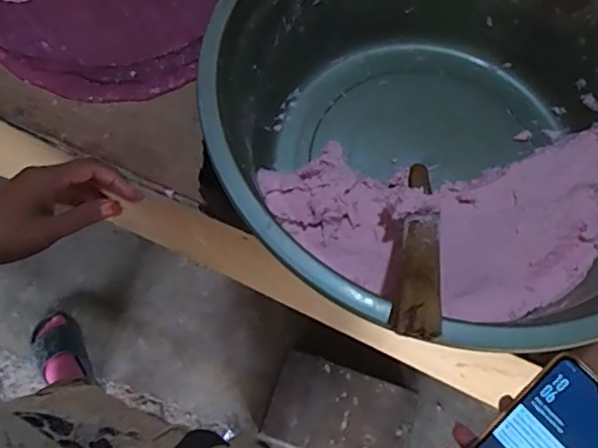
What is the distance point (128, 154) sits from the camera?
57.3cm

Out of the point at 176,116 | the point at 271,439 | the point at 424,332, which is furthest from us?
the point at 271,439

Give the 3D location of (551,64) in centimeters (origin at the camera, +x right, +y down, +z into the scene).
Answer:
(28.1, -17.8, 58.4)

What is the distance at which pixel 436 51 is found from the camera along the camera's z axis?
63.1 centimetres

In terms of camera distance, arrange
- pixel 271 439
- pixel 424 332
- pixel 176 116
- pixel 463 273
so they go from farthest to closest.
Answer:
pixel 271 439, pixel 176 116, pixel 463 273, pixel 424 332

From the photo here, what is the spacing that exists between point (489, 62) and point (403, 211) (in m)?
0.299

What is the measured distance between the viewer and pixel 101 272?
1532 millimetres

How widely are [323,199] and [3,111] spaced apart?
362 millimetres

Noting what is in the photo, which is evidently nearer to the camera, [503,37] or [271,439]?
[503,37]

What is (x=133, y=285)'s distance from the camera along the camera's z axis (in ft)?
4.777

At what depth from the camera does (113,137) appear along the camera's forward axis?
58.7cm

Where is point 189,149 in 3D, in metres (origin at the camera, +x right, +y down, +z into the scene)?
(-0.110, -0.078, 0.564)

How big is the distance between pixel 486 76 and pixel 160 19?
38.6 centimetres

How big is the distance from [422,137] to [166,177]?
279mm

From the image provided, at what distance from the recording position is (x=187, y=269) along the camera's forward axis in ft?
4.762

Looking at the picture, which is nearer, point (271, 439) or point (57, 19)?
point (57, 19)

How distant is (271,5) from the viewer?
1.619 feet

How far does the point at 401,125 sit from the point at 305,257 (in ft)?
0.968

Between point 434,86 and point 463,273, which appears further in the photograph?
point 434,86

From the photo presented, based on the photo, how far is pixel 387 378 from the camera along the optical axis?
1301 mm

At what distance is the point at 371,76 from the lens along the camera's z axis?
619 millimetres

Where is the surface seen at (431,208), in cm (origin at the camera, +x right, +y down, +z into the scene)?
(10.8, -1.5, 44.3)

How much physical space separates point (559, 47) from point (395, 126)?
19.4 cm
